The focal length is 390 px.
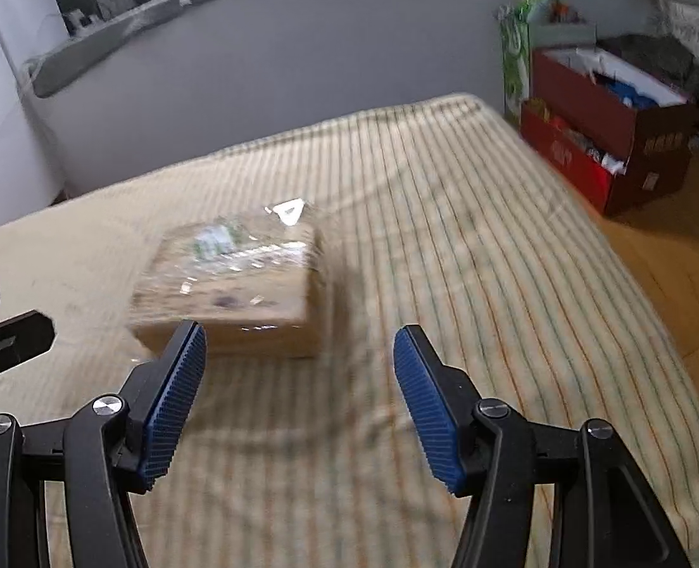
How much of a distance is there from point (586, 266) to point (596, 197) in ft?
1.571

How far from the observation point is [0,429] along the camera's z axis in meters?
0.054

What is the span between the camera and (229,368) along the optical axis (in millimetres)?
192

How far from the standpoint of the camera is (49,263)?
296 mm

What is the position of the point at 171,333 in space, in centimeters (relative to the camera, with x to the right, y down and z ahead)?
(-8.9, 2.7, 18.3)

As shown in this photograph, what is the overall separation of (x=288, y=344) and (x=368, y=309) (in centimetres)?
4.8

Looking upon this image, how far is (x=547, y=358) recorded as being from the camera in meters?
0.160

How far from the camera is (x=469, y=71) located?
734mm

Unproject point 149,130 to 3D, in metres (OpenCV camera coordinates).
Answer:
(-0.436, -0.330, 0.726)

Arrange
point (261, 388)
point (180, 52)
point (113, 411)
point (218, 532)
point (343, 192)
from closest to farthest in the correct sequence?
1. point (113, 411)
2. point (218, 532)
3. point (261, 388)
4. point (343, 192)
5. point (180, 52)

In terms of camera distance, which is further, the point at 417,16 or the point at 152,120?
the point at 152,120

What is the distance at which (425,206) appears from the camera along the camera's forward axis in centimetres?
25.1

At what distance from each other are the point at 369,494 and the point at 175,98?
2.646ft

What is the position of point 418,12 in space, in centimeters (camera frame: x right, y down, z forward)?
(15.5, -52.5, 62.8)

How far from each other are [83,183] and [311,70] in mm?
628

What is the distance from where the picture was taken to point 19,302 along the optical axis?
0.263m

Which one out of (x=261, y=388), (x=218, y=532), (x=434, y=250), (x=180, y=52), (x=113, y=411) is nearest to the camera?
(x=113, y=411)

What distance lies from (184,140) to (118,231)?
54.4cm

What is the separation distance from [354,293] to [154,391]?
5.65 inches

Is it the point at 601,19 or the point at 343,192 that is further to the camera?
the point at 601,19

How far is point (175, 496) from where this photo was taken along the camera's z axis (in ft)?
0.478

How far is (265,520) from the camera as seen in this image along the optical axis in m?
0.137

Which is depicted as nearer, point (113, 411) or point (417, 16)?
point (113, 411)
